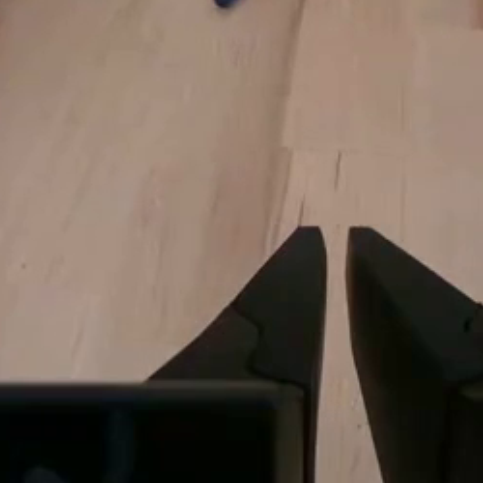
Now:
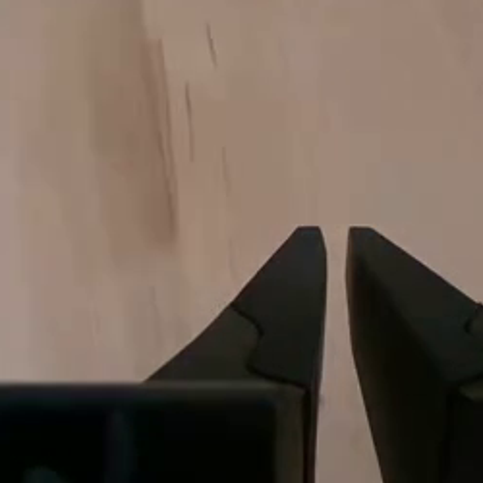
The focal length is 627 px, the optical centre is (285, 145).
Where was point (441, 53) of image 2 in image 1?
out of view
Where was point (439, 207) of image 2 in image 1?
out of view
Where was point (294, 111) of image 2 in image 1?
hidden
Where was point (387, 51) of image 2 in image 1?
out of view
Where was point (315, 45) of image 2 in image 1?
[433, 207]
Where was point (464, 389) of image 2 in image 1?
on the gripper
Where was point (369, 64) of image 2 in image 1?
[479, 245]
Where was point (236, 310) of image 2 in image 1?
on the gripper
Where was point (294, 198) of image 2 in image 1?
hidden
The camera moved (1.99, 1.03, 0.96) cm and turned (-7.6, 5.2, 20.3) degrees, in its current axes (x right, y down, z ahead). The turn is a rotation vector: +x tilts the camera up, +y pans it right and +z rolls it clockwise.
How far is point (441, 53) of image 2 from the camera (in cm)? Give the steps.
In image 1: out of view, so can't triangulate
Depth by eye: about 19.0 cm
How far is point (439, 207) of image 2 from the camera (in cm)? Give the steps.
In image 1: out of view, so can't triangulate
Depth by eye: about 16.9 cm
